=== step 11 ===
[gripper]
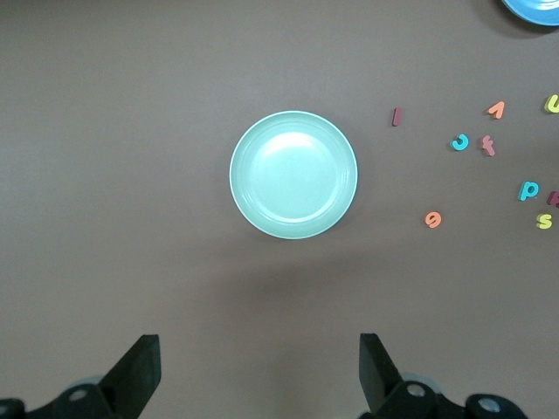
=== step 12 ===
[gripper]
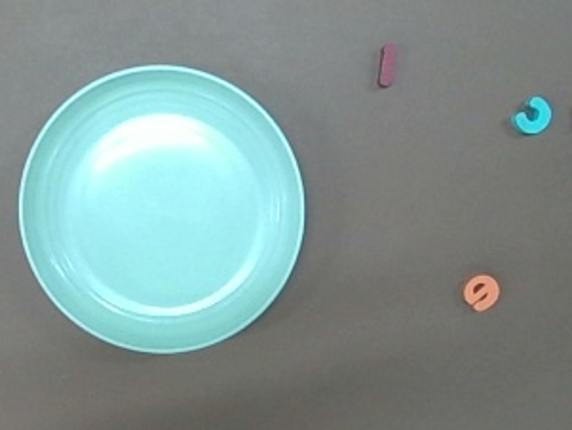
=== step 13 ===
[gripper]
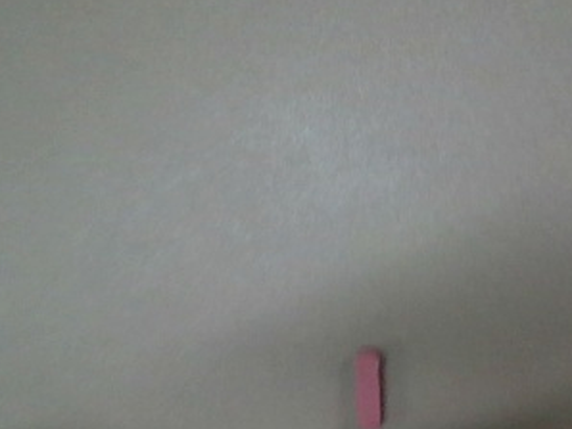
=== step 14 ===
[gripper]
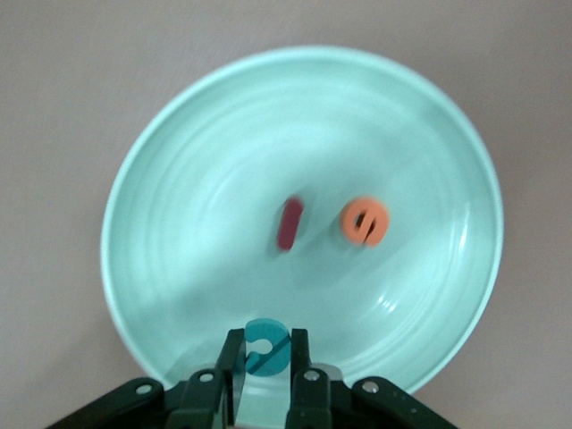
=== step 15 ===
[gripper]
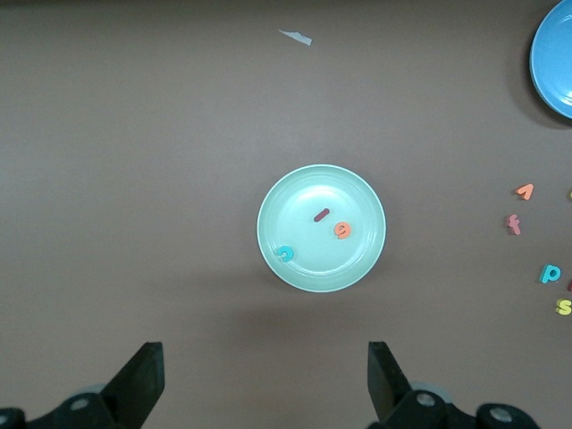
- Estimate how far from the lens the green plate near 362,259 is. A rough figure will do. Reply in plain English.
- I'd estimate 54 cm.
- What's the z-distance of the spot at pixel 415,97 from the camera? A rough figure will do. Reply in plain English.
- It's about 55 cm away.
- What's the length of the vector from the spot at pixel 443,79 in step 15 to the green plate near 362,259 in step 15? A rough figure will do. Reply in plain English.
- Roughly 31 cm.
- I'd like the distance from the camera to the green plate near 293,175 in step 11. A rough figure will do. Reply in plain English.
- I'd estimate 54 cm.
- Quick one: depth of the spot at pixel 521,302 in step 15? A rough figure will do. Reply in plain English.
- Roughly 56 cm.
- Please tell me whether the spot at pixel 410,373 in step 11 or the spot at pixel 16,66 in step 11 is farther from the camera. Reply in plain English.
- I'd go with the spot at pixel 410,373 in step 11.
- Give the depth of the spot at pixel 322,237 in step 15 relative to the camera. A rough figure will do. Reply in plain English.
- Roughly 55 cm.
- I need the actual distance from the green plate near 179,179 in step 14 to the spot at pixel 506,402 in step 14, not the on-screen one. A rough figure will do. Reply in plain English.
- It's about 26 cm.
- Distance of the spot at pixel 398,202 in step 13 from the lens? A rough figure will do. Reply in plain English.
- 26 cm or so.
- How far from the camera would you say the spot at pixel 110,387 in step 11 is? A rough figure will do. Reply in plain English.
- 11 cm, roughly.
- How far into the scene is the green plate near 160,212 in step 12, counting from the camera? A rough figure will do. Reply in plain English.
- The depth is 52 cm.
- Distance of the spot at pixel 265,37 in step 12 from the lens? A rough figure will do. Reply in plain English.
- It's about 53 cm away.
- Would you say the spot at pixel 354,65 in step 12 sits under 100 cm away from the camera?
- Yes.
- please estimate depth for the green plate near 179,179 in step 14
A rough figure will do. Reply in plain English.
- I'd say 17 cm.
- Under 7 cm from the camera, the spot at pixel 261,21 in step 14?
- No.
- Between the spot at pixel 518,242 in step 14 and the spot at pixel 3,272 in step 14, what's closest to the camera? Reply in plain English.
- The spot at pixel 3,272 in step 14 is the nearer one.
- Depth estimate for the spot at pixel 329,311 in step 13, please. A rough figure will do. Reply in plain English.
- The spot at pixel 329,311 in step 13 sits about 26 cm away.
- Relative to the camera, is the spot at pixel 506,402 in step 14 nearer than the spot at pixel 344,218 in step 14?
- No.
